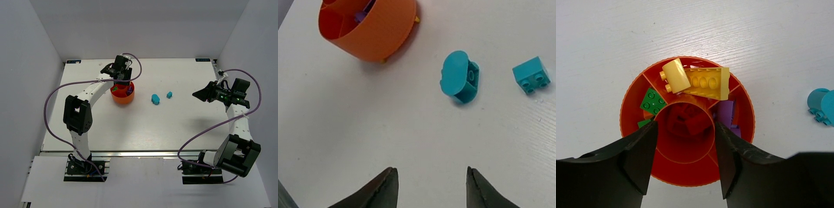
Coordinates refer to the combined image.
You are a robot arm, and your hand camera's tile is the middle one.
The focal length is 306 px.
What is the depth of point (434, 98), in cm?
44.2
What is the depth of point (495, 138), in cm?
37.1
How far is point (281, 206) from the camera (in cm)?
58.0
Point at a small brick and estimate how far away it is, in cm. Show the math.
Pixel: (531, 75)
Opposite edges: (518, 83), (544, 69)
Span in the image = sqrt((544 - 518)^2 + (83 - 69)^2) = 30 px
Physical span: about 3.1 cm
Distance = focal length * physical span / span in the image = 306 * 3.1 / 30 = 31.6 cm
